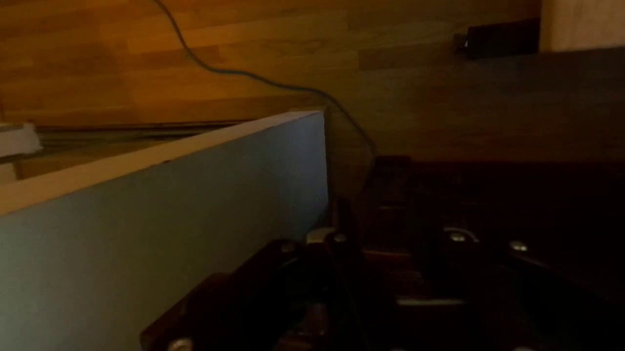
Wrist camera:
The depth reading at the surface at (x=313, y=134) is 905 millimetres.
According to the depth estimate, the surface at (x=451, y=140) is 905 millimetres from the camera.
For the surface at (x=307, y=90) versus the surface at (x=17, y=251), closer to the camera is the surface at (x=17, y=251).
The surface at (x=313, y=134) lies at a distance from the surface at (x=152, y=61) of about 581 millimetres.
